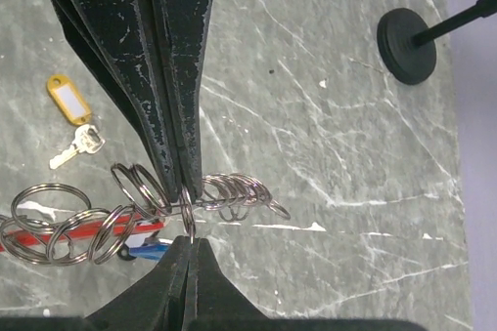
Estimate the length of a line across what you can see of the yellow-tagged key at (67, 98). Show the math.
Physical size ≈ 4.9 cm
Edges: (52, 75), (84, 123)
Size in pixels = √((84 − 52)² + (123 − 75)²) = 58 px
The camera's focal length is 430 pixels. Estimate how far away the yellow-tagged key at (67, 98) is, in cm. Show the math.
Depth = focal length × physical size / size in pixels = 430 × 4.9 / 58 = 36.3 cm
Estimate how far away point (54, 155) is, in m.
0.359
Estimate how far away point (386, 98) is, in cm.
57.3
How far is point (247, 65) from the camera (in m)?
0.469
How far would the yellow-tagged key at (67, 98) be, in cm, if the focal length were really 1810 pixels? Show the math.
Depth = focal length × physical size / size in pixels = 1810 × 4.9 / 58 = 152.9 cm
